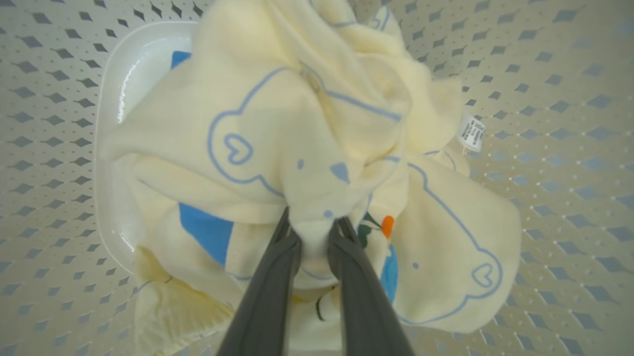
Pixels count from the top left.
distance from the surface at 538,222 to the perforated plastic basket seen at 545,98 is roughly 109 millimeters
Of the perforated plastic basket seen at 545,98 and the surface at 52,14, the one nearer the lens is the surface at 52,14.
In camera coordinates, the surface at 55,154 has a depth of 149 millimeters.
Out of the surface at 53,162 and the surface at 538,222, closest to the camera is the surface at 53,162.
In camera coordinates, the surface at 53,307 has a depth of 181 millimeters.
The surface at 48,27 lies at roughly 119 millimeters from the camera.
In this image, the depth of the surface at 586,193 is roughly 208 millimeters.
